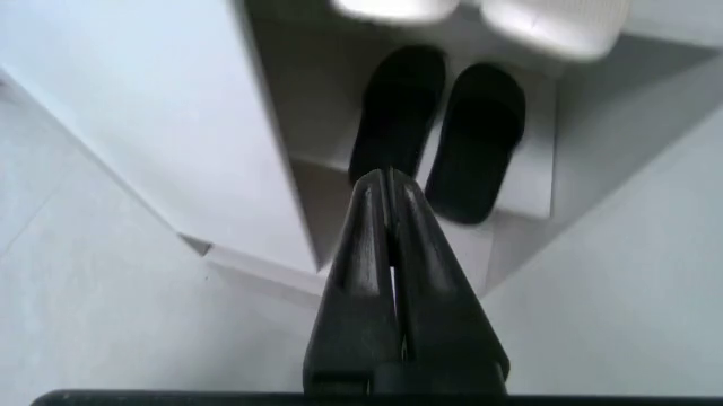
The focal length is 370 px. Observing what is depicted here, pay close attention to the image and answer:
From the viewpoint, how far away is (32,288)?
2.585ft

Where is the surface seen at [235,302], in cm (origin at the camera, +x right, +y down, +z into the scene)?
(-25.7, 21.0, 76.7)

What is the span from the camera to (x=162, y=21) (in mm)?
225

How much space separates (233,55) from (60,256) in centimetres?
85.2

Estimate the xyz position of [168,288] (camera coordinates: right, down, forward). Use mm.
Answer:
(-404, 184, 782)

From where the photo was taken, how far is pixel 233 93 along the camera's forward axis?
26.7 cm

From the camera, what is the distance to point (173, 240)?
829 mm

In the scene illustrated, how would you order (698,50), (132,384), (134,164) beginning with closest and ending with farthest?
(698,50)
(134,164)
(132,384)

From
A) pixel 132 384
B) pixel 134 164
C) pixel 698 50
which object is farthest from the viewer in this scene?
pixel 132 384

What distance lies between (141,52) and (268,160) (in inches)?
4.91

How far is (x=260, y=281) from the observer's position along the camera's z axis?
0.786 metres

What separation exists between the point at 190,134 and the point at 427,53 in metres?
0.326

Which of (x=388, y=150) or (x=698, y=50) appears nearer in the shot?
(x=698, y=50)

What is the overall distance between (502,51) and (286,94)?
29.4cm

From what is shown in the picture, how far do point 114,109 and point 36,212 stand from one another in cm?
76.8

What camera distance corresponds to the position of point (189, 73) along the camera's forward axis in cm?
26.1

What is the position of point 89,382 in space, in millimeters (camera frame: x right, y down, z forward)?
(-507, 342, 693)

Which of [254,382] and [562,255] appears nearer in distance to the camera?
[562,255]

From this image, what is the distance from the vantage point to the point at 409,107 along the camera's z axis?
0.452 meters

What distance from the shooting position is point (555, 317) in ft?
1.105

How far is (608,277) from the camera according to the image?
0.264 metres

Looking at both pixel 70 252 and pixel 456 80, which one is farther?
pixel 70 252

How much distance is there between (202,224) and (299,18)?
13.26 inches
